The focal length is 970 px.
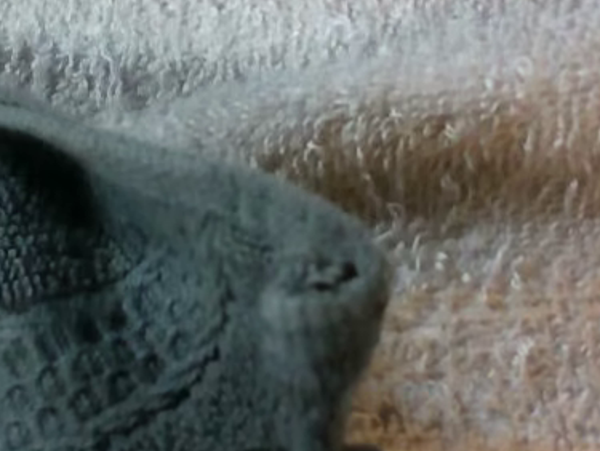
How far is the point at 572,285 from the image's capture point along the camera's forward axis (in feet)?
0.563

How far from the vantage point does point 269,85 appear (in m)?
0.184

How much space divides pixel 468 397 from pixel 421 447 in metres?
0.013

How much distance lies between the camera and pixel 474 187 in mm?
176

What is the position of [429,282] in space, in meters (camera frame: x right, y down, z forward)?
(0.024, 0.010, 0.178)

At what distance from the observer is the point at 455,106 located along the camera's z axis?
0.573ft

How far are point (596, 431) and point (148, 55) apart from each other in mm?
108

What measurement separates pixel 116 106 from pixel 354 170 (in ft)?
0.163

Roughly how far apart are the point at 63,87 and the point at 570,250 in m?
0.102

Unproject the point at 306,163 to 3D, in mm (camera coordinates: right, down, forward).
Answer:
(1, -11, 182)

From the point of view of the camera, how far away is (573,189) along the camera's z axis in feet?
0.562

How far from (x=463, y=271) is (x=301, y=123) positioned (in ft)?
0.132

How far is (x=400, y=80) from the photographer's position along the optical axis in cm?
17.7

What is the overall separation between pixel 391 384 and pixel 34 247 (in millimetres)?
69

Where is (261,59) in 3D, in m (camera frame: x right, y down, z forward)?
(-0.007, -0.031, 0.184)

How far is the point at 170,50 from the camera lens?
7.44 inches

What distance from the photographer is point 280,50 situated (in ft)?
0.602

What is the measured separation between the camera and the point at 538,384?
17.4 cm
